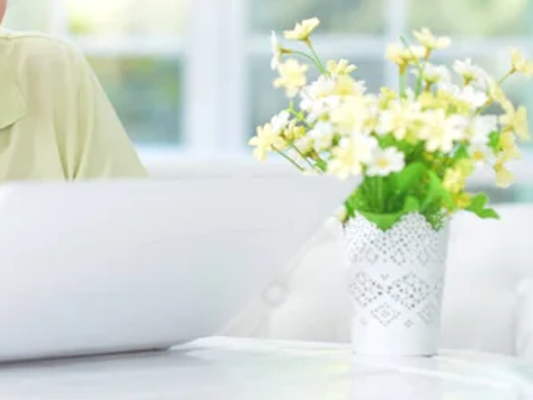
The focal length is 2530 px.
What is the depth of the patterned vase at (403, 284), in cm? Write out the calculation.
Edges: (408, 214), (408, 356)
Real size ≈ 10.8 cm
Size in the image = 356 - 214 = 142 px
Distance from the camera = focal length * real size / size in the image = 2530 * 10.8 / 142 = 192.4 cm
